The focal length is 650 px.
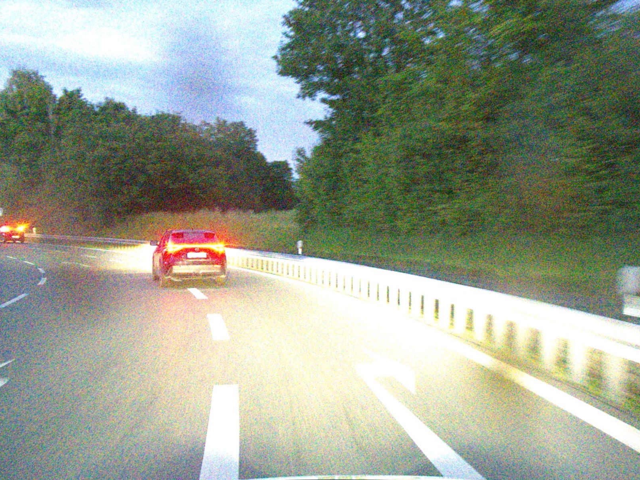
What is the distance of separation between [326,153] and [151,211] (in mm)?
33147

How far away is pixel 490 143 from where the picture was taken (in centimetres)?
1571

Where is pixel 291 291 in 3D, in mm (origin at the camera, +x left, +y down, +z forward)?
(770, 1295, 17130)

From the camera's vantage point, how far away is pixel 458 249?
15646 millimetres

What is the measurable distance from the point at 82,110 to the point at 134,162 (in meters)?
26.8

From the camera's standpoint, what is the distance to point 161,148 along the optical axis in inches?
2253

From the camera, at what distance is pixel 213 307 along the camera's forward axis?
1368 cm

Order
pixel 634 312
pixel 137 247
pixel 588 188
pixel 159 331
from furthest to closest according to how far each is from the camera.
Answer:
pixel 137 247 > pixel 588 188 > pixel 159 331 > pixel 634 312

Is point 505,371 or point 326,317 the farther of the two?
point 326,317

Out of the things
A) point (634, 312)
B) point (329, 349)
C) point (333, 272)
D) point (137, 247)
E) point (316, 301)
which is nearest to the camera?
point (634, 312)

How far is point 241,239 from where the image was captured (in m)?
33.4

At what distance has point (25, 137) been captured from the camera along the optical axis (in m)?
75.9

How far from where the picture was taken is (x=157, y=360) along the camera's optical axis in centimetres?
810

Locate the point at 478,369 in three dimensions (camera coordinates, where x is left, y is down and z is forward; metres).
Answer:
(-1.81, 1.41, 7.33)

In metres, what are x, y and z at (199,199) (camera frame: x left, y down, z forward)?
(10.85, -3.43, 58.29)

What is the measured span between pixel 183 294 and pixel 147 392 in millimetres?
10359

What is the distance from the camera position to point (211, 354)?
847 centimetres

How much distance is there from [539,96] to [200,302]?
8877 mm

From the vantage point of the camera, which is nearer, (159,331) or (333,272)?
(159,331)

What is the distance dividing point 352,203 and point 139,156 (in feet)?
121

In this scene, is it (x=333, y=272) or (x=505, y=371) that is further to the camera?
(x=333, y=272)

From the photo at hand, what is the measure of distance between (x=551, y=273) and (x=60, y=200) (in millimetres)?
58849

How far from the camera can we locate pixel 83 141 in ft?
205
